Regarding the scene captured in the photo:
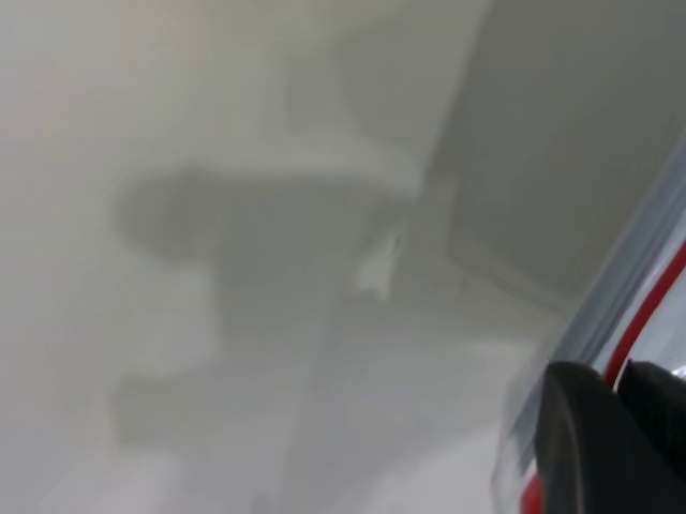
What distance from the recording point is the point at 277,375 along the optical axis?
23.7 cm

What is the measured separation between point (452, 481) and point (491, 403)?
0.033 m

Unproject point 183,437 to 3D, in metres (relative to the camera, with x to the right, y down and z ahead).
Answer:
(-0.059, 0.062, 0.235)

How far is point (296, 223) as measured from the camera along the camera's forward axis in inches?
9.15

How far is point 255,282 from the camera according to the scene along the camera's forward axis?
0.233 meters

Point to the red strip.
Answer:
(649, 315)

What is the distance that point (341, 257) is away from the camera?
23.6 cm

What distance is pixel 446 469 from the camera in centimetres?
25.0

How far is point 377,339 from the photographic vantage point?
241 millimetres

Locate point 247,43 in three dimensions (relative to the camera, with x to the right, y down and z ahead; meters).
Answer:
(-0.035, -0.075, 0.222)

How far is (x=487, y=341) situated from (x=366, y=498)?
74mm

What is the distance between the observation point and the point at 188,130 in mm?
225

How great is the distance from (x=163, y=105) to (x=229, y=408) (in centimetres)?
10.8

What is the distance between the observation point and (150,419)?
0.232 meters

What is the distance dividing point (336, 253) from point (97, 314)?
0.085 m
